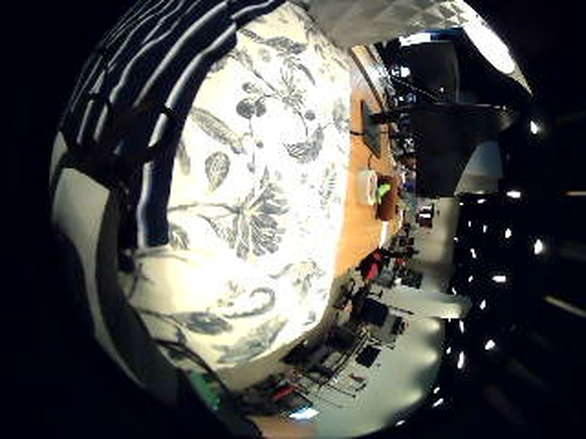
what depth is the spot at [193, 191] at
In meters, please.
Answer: around 0.121 meters
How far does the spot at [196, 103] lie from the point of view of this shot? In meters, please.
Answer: around 0.103 meters
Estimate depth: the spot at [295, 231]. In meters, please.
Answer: around 0.215 meters
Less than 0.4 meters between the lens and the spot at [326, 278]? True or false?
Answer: true
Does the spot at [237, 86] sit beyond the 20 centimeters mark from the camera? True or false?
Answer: false
